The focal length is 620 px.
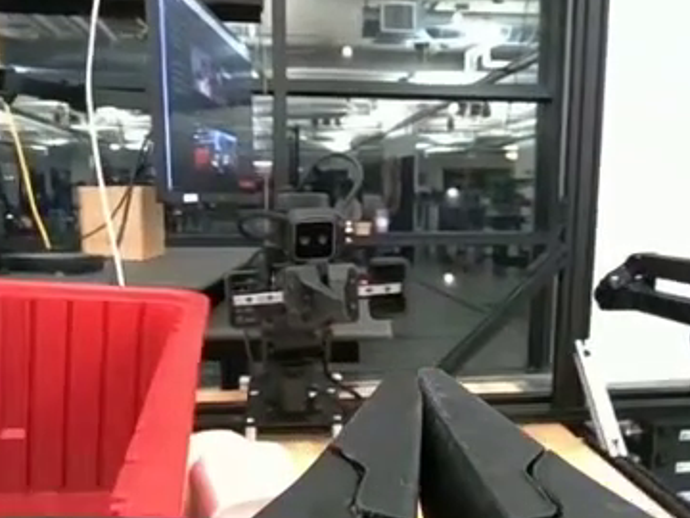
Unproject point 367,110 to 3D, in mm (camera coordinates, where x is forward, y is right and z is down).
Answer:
(3871, 135, -914)

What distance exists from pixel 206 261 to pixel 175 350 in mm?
1079

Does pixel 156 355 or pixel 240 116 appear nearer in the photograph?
pixel 156 355

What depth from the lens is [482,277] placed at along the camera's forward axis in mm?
3852

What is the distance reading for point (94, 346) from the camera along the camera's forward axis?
578mm

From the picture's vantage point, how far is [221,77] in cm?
128.9

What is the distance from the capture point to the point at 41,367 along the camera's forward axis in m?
0.572

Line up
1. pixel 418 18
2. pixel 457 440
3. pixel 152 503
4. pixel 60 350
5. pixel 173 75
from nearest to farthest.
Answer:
1. pixel 457 440
2. pixel 152 503
3. pixel 60 350
4. pixel 173 75
5. pixel 418 18

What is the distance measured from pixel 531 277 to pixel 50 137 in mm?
3030

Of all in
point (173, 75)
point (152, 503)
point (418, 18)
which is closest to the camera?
point (152, 503)

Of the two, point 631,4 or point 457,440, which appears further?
point 631,4

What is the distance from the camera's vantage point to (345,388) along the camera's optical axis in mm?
850

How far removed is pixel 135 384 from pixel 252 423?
0.213 meters

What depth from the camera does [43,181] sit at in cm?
318.8

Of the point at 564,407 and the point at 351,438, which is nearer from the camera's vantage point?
the point at 351,438

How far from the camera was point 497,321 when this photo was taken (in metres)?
0.795

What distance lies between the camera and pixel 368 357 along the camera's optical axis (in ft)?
3.733

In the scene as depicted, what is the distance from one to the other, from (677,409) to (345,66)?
3345mm

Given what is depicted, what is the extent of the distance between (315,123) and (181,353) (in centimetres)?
356.2

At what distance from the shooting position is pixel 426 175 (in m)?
3.934

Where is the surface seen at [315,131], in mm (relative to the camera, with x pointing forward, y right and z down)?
(3833, -183, -777)

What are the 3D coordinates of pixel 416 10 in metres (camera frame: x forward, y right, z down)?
(3.860, 0.440, -1.520)

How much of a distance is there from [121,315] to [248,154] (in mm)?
951
